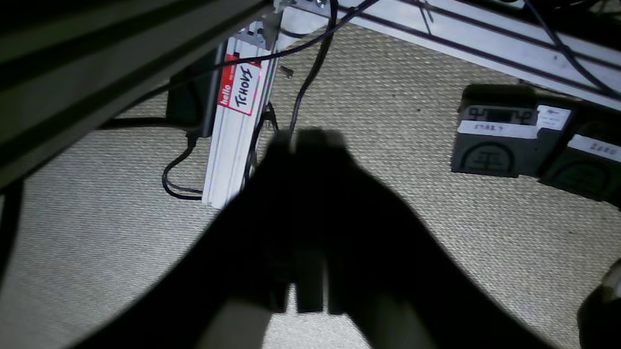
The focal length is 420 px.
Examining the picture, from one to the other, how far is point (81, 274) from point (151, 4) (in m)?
0.97

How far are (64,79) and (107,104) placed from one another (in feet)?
0.11

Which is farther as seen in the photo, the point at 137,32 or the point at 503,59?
the point at 503,59

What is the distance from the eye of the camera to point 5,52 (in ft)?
0.51

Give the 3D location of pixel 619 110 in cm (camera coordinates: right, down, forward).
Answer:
(36.6, -7.6, 49.4)

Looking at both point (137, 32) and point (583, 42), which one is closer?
point (137, 32)

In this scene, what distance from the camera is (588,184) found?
569mm

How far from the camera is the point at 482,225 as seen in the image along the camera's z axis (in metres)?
0.74

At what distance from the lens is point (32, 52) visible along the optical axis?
165 millimetres

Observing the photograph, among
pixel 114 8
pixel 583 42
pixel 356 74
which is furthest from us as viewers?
pixel 356 74

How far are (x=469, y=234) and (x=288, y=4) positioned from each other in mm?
509

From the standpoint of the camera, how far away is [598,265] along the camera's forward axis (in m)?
0.73

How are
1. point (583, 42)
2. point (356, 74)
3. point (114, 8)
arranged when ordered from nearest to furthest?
point (114, 8)
point (583, 42)
point (356, 74)

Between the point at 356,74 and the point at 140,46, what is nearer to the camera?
the point at 140,46

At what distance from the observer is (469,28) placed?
1.558 ft

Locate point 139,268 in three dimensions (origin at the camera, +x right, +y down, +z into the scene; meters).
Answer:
(-0.386, 0.213, 0.960)

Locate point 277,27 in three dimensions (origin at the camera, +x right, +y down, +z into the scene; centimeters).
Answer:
(-4.0, -17.7, 51.5)

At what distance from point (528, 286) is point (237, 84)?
0.64m

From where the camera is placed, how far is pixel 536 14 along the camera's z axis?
452 millimetres

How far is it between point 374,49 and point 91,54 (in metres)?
0.49

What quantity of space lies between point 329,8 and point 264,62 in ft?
0.37

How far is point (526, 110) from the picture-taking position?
536 mm

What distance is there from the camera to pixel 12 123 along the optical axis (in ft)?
0.54
